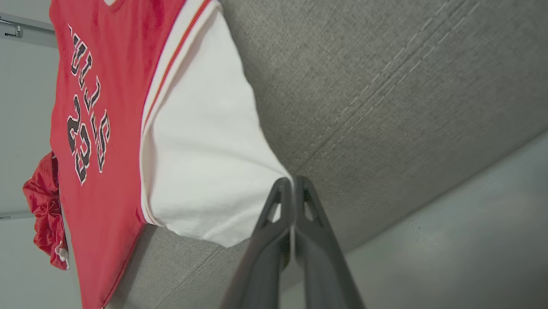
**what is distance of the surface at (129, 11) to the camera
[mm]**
171 millimetres

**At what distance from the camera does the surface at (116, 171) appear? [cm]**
23.6 centimetres

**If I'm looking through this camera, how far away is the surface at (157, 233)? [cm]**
23.8 centimetres

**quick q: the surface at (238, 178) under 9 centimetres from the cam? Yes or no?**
No

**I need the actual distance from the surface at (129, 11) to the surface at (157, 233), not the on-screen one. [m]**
0.166 metres

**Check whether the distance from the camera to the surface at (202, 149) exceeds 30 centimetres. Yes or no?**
No

